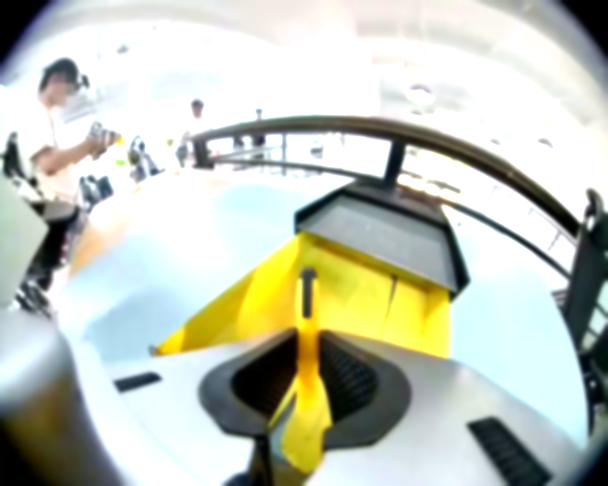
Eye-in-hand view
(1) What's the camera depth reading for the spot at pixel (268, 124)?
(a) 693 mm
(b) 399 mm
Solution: (a) 693 mm
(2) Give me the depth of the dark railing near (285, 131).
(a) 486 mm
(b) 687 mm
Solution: (b) 687 mm
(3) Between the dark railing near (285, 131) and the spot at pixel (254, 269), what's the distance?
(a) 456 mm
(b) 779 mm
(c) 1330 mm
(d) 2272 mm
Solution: (b) 779 mm
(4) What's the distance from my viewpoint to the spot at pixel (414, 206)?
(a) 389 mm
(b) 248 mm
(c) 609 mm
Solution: (b) 248 mm
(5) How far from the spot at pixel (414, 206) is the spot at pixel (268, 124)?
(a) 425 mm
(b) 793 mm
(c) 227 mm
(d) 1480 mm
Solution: (b) 793 mm
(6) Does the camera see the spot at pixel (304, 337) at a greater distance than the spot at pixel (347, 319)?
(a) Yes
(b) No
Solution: (b) No
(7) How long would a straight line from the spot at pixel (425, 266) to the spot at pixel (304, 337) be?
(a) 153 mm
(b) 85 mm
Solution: (a) 153 mm
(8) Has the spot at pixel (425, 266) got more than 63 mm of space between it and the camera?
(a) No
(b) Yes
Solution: (b) Yes
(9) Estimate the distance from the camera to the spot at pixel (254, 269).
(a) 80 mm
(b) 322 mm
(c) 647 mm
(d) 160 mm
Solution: (d) 160 mm
